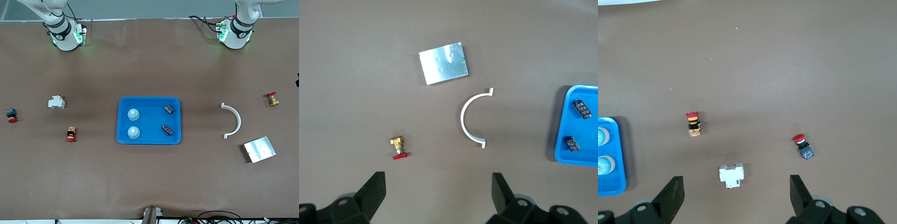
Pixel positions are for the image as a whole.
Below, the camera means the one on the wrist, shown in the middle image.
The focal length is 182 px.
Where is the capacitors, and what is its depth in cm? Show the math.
Location: (582, 108)
Edges: (575, 101), (588, 117)
Apparent size = sqrt((588 - 575)^2 + (117 - 101)^2) = 21 px
Physical size ≈ 6.9 cm
Depth = focal length * physical size / apparent size = 182 * 6.9 / 21 = 59.8 cm
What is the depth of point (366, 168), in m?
0.64
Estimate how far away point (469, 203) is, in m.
0.66
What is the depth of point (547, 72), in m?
0.58
